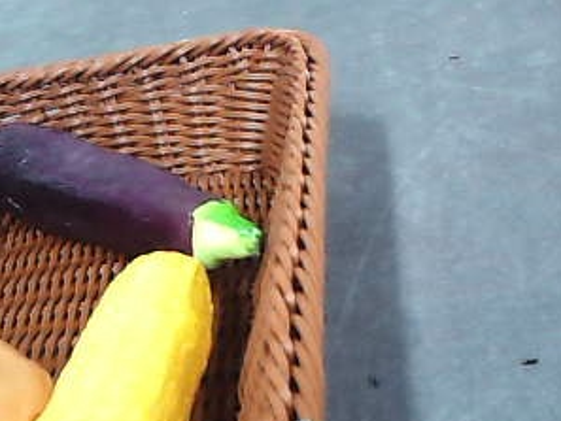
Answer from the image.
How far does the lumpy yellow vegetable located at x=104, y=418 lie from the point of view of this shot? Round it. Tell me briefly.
0.22 m from the camera.

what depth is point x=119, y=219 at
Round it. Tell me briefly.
About 0.33 m from the camera.

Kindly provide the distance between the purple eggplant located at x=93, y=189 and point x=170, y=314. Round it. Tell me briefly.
My estimate is 0.10 m.

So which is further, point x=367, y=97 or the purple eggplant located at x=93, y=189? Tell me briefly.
I think point x=367, y=97.

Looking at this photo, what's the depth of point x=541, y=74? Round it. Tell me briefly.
About 0.44 m.

